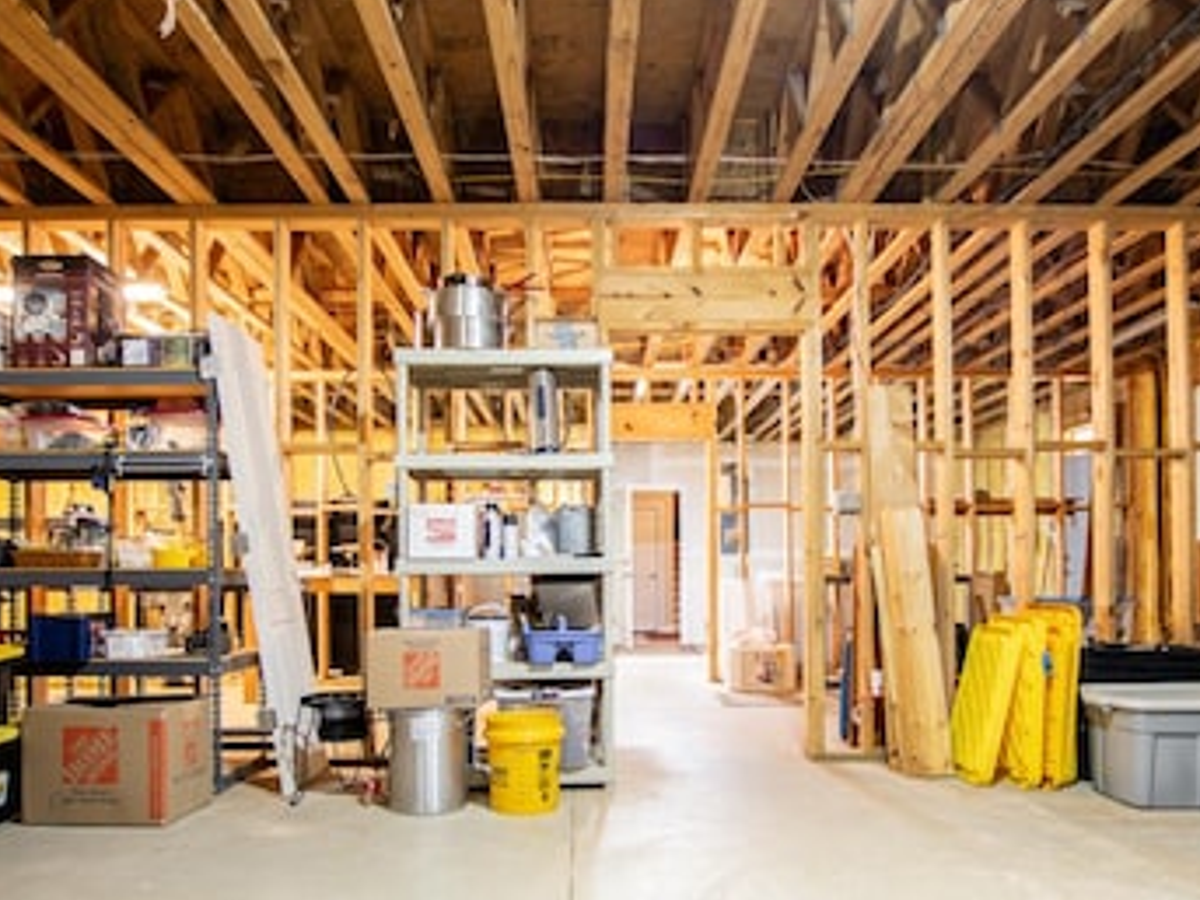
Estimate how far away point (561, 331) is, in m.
4.742
